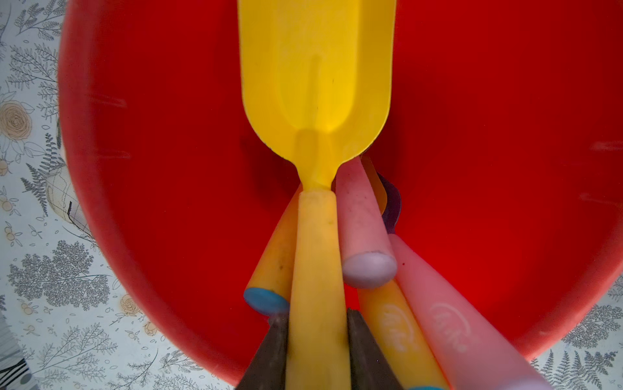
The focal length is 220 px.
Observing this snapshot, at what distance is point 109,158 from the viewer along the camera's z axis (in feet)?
0.264

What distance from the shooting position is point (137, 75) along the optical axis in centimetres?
8.4

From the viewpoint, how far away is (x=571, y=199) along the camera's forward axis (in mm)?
99

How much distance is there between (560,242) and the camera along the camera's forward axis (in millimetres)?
101

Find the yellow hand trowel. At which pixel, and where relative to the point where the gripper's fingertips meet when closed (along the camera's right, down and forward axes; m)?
(317,85), offset (0.001, -0.101, 0.012)

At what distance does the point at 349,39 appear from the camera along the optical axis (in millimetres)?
102

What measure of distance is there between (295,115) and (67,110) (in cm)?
8.2

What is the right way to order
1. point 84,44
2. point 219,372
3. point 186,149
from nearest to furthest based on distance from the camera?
point 84,44
point 219,372
point 186,149

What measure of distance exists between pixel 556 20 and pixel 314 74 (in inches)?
3.96

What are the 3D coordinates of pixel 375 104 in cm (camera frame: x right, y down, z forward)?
(2.9, -4.2, 10.7)

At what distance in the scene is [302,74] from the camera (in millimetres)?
106

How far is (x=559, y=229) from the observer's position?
102 mm

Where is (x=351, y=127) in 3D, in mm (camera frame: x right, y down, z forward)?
(18, -32, 110)

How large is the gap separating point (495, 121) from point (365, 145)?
0.082m

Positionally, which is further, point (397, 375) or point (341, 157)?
point (341, 157)

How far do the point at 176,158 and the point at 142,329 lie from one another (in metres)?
0.307

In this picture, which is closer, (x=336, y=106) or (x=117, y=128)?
(x=117, y=128)

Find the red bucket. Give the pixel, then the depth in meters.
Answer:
(151, 168), 0.096 meters

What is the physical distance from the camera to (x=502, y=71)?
114 mm
